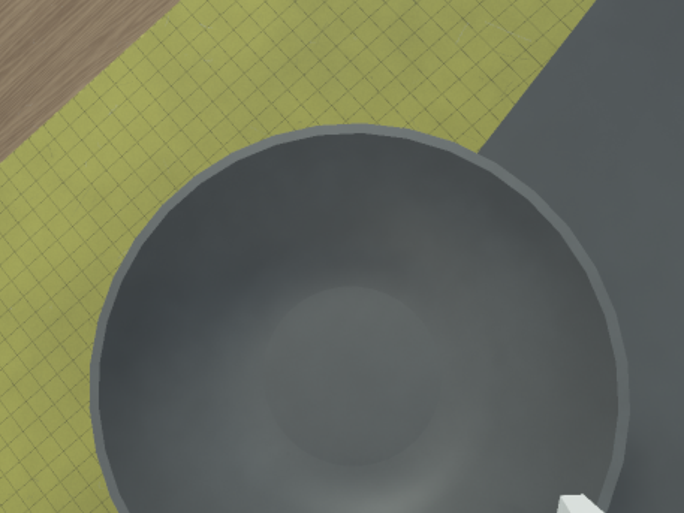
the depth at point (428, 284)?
22.4 centimetres
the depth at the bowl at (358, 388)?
22.2 centimetres
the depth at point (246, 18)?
24.5 centimetres
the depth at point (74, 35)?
120.7 centimetres
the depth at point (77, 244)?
23.8 centimetres
